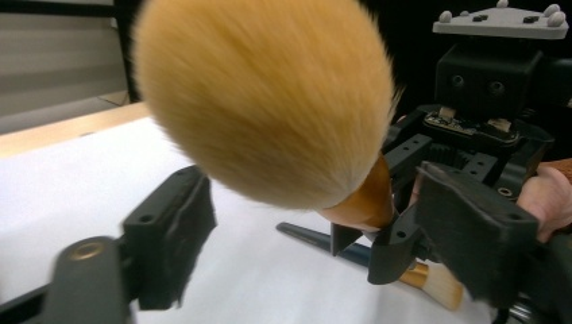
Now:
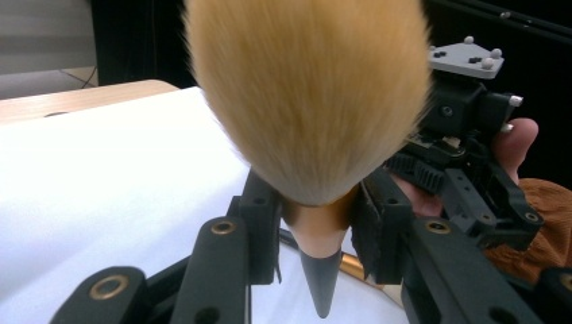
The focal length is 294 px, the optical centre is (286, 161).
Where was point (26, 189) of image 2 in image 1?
[60, 206]
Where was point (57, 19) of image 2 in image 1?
[90, 51]
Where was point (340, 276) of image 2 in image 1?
hidden
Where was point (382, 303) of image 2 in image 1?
[424, 303]
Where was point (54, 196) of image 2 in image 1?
[86, 210]
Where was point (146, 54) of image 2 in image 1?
hidden
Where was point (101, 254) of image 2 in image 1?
hidden
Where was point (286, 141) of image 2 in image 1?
moved
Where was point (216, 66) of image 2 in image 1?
moved
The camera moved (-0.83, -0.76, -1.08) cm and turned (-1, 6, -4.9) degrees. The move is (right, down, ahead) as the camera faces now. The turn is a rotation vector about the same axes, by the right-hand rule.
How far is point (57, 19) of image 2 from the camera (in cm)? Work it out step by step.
Match in image 1: (90, 51)
Lens distortion: small
Corrected for the turn = (90, 51) rotated by (1, -6, 4.9) degrees = (52, 17)
Disparity in x = 52 - 57 = -5 px, too small to triangulate
Depth ~ 130.1 cm
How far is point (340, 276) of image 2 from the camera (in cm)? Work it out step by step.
Match in image 1: hidden, so can't triangulate
Depth ~ 28.7 cm
